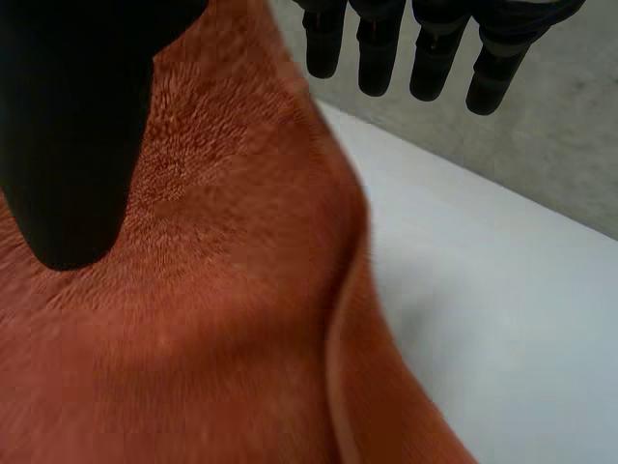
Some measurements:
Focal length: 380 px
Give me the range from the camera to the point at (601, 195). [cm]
around 47.4 cm

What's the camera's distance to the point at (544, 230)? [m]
around 0.471 m

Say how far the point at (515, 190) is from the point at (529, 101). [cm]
around 12.2 cm

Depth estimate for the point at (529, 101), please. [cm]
around 50.5 cm

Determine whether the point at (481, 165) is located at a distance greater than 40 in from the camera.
no

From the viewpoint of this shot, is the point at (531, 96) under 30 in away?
yes

